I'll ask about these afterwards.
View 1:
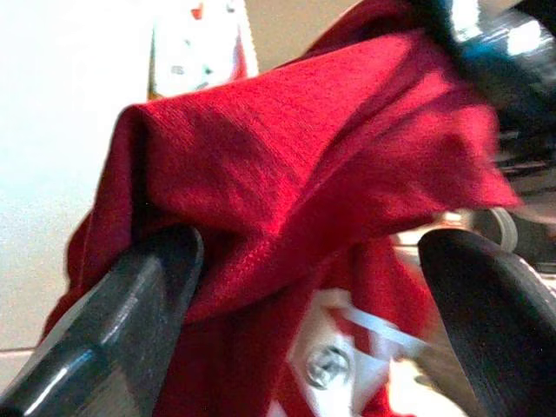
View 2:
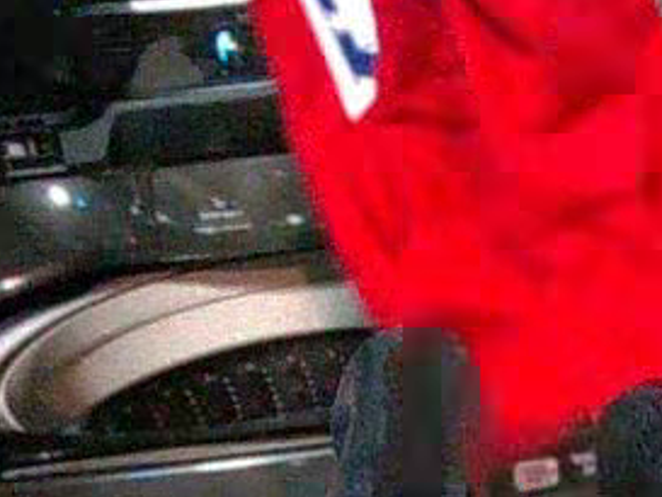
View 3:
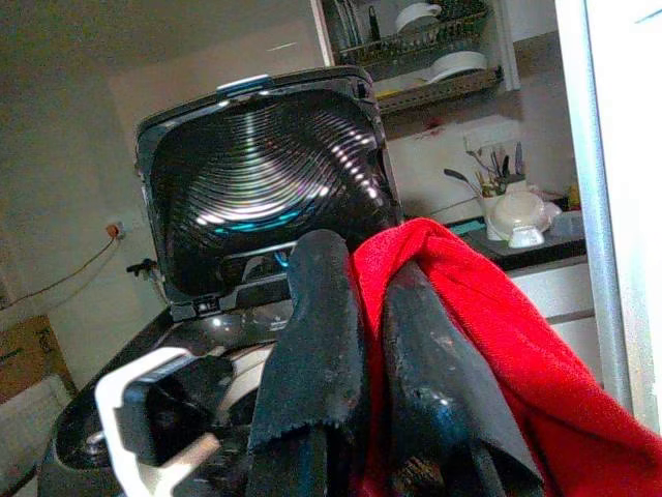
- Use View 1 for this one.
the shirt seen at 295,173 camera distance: 8.1 centimetres
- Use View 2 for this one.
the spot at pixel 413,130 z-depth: 37.3 centimetres
